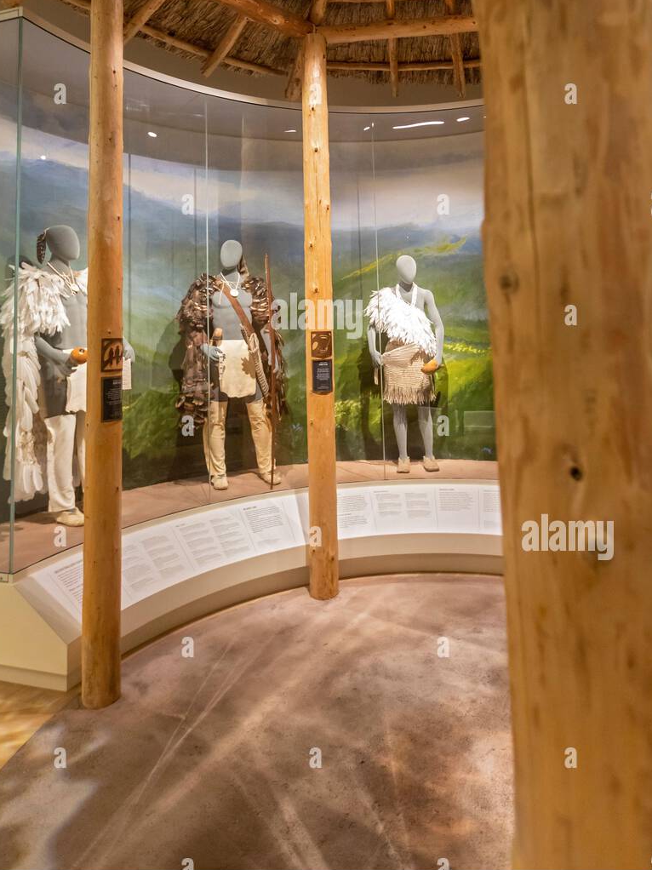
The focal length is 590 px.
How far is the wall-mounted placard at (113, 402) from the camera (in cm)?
317.4
